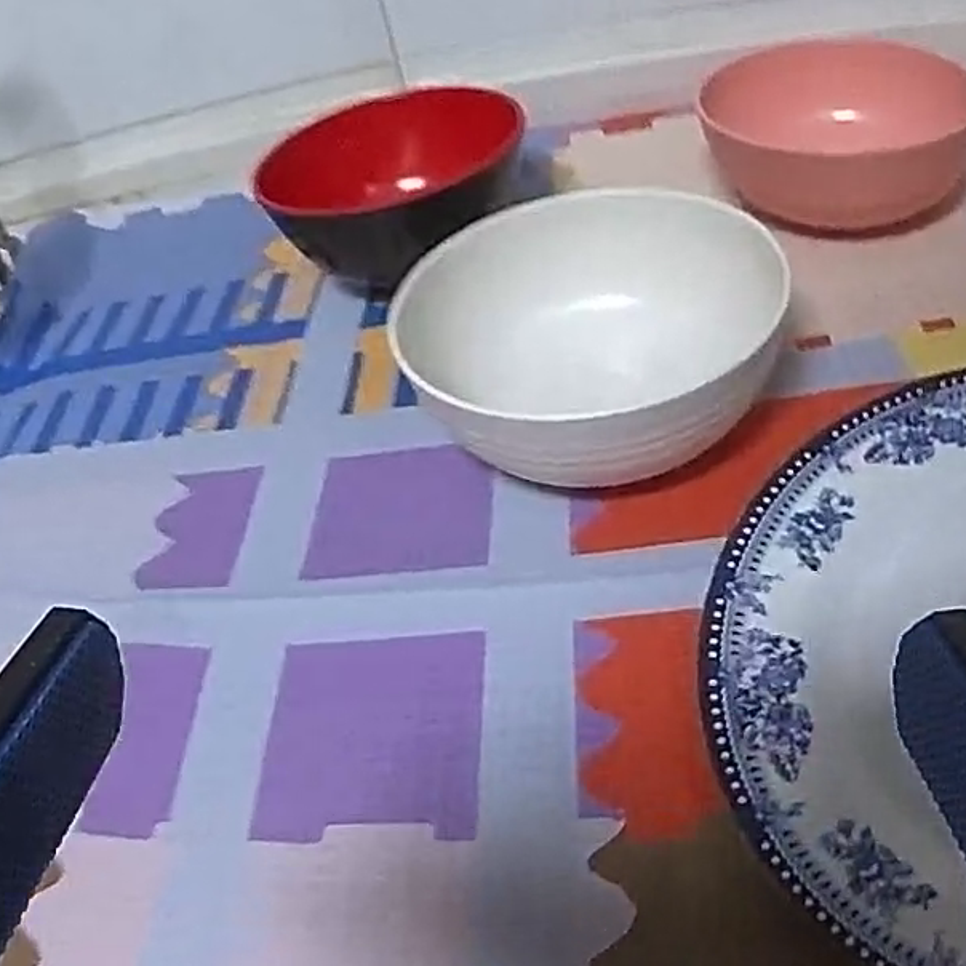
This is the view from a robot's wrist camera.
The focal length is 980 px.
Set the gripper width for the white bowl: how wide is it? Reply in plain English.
Around 12.0 centimeters, I'd say.
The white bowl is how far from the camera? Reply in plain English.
Maybe 34.1 centimeters.
